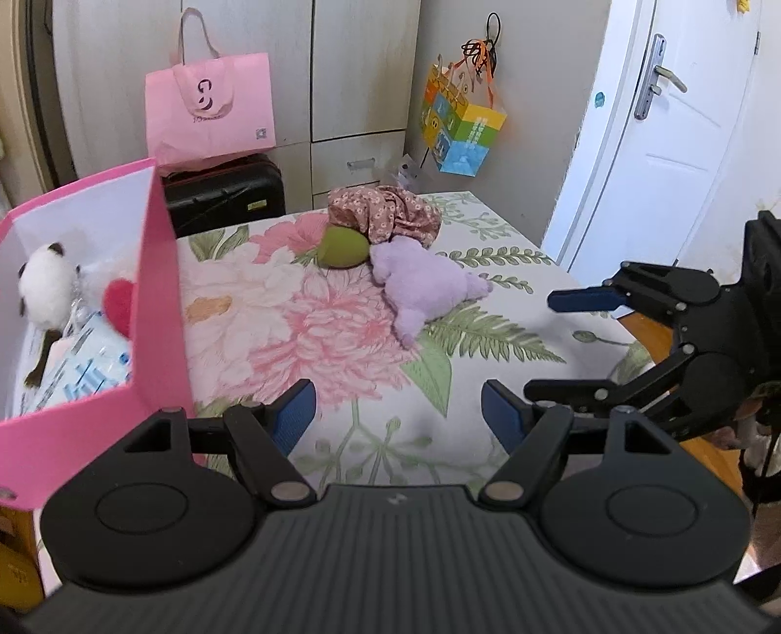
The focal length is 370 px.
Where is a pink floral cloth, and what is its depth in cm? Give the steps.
Position in the image: (380, 212)
Edge pixels: (328, 211), (440, 218)
Size in the image = √((440 − 328)² + (218 − 211)²) = 112 px
Real size ≈ 11.1 cm
Depth = focal length × real size / size in the image = 370 × 11.1 / 112 = 36.7 cm
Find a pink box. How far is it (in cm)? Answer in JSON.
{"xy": [115, 210], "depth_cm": 28.7}
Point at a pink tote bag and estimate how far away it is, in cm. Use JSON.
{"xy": [210, 113], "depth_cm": 66.9}
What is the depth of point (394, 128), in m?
1.102
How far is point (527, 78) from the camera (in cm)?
64.7
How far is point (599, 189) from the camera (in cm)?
71.0
